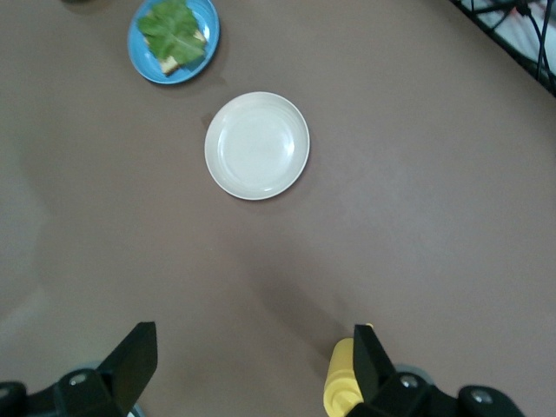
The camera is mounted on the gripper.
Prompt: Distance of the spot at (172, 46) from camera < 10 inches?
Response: no

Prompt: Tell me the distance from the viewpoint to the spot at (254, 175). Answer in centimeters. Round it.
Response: 63

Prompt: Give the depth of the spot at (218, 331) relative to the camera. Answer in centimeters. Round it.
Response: 63

